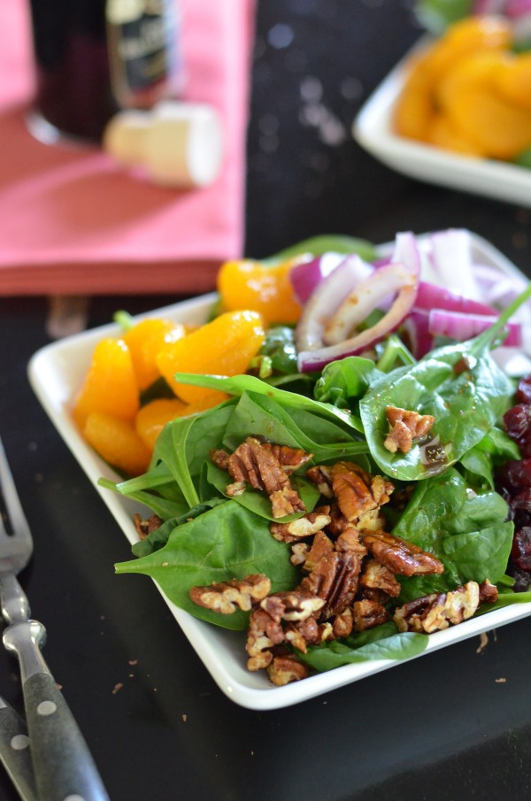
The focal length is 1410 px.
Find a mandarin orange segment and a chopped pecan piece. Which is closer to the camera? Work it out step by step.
Mandarin orange segment: pixel (212, 352), depth ≈ 49.9 cm
Chopped pecan piece: pixel (438, 610), depth ≈ 44.0 cm
Compare the depths: 44.0 < 49.9
Answer: chopped pecan piece
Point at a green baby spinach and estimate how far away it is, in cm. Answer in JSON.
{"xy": [216, 558], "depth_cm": 44.8}
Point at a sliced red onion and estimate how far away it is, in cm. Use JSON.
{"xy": [363, 336], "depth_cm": 50.6}
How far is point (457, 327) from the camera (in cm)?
51.6
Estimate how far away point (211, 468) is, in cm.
46.3
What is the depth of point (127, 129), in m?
0.667
